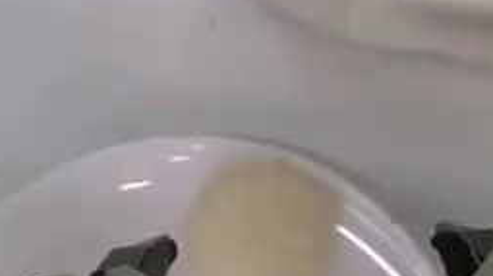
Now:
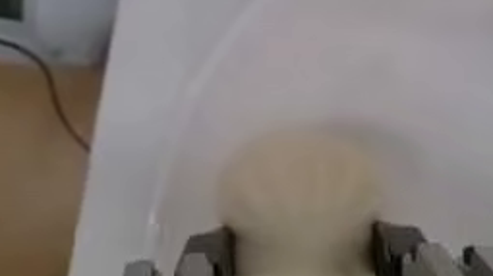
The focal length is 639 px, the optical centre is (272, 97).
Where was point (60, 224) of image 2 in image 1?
out of view
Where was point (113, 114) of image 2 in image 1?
out of view
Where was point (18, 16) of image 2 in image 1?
out of view
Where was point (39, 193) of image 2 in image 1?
out of view
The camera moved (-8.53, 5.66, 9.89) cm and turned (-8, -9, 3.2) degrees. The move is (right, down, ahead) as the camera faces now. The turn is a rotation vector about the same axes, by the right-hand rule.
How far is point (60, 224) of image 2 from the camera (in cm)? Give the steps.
Same point in image 1: out of view, so can't triangulate
Depth: about 102.6 cm
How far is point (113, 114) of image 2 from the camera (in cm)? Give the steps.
Same point in image 1: out of view, so can't triangulate
Depth: about 28.0 cm
